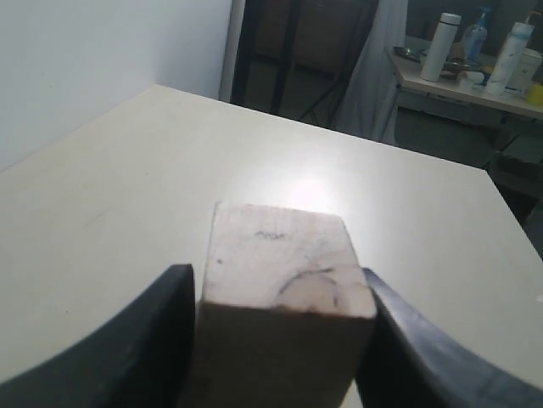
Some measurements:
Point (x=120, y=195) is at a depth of 51 centimetres.
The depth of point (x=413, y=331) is 8 centimetres.
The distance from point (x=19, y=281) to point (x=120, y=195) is 16 centimetres.
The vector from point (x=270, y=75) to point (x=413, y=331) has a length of 337 centimetres.
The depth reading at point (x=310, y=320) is 9 centimetres.
